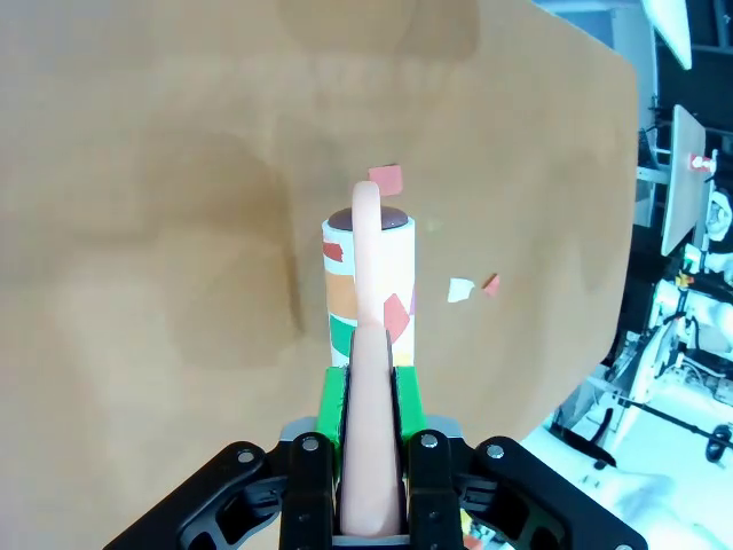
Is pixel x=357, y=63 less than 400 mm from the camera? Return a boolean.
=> True
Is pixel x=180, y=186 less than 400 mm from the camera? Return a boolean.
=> True
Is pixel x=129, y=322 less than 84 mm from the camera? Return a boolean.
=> False
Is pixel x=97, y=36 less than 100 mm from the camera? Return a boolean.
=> False
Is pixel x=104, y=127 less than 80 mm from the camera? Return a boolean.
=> False
